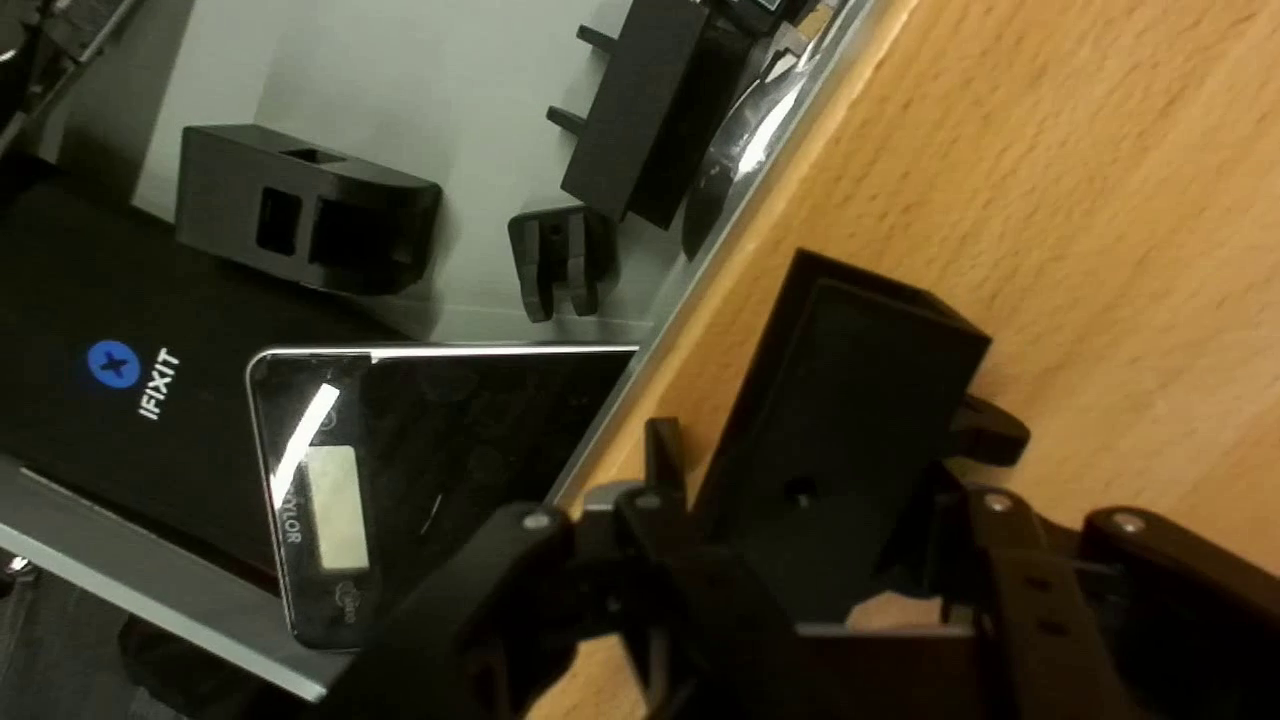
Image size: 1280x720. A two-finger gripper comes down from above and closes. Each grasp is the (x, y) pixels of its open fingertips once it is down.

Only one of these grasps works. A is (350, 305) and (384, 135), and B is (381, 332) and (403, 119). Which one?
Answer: A

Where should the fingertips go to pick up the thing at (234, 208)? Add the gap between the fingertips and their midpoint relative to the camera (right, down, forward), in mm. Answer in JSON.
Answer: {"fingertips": [[301, 299], [334, 105]], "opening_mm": 83, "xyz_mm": [-134, -64, 301]}

